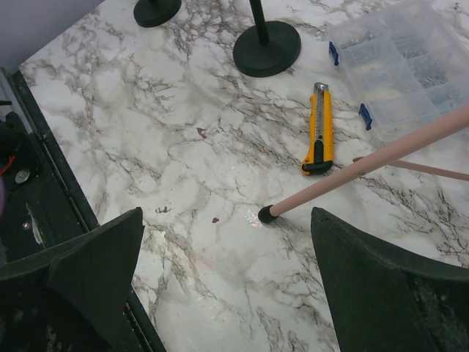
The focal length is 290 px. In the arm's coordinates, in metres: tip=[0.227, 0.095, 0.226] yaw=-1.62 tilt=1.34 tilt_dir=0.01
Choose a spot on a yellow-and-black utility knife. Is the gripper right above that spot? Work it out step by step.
Yellow-and-black utility knife: pixel (318, 160)
Spot straight below the gripper: (277, 275)
Gap right in the image ~ 0.064 m
Gap up in the image ~ 0.132 m
Image right, in the arm's axes = (cos(yaw), sin(yaw)) = (cos(-1.62), sin(-1.62)) = (-0.049, -0.999)
Image up, in the arm's axes = (-sin(yaw), cos(yaw)) = (0.999, -0.049)
Move = gap right * image right + gap up * image up = 0.064 * (-0.049, -0.999) + 0.132 * (0.999, -0.049) = (0.129, -0.070) m
Goal = tip + move = (0.227, 0.095) + (0.129, -0.070) = (0.356, 0.025) m
Distance to move = sqrt(0.129**2 + (-0.070)**2) = 0.147 m
Lined up (within 0.02 m)? 0.147 >= 0.02, so no
